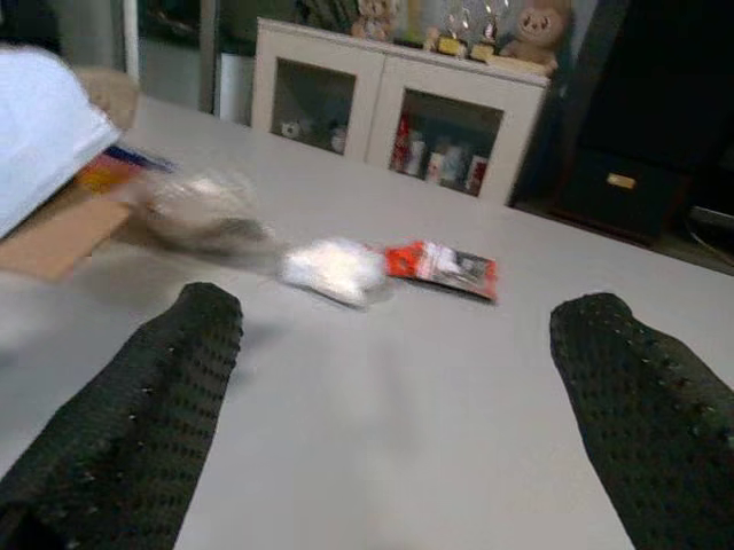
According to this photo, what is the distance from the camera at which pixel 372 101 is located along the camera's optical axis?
3.567 feet

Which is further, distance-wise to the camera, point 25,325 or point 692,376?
point 25,325

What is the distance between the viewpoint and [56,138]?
166mm

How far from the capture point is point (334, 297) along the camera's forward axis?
329mm

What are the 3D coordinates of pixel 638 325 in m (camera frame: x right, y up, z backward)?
(0.046, -0.009, -0.079)

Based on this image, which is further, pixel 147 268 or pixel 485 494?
pixel 147 268

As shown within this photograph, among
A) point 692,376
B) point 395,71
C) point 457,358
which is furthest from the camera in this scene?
point 395,71

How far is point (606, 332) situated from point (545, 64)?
1.26 meters

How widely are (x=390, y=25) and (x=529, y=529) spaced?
1340 mm

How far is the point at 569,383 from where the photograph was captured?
9.4 centimetres

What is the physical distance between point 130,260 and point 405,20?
1.19m

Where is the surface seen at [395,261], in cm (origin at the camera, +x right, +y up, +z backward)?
(2.4, 0.8, -39.9)

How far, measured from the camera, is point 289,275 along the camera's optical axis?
339 mm

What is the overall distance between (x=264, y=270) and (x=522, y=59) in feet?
3.58

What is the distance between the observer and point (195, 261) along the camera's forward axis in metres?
0.34

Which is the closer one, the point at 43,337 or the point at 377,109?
the point at 43,337

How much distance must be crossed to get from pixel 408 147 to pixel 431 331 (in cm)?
91.0

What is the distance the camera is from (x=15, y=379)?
0.22m

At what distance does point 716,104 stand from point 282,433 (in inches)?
39.48

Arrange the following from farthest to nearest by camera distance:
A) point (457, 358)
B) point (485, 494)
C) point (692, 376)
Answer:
1. point (457, 358)
2. point (485, 494)
3. point (692, 376)

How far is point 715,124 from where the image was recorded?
0.86 m

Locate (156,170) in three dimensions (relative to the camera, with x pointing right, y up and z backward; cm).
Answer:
(-16.7, 8.0, -36.7)

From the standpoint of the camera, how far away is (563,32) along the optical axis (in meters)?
1.14
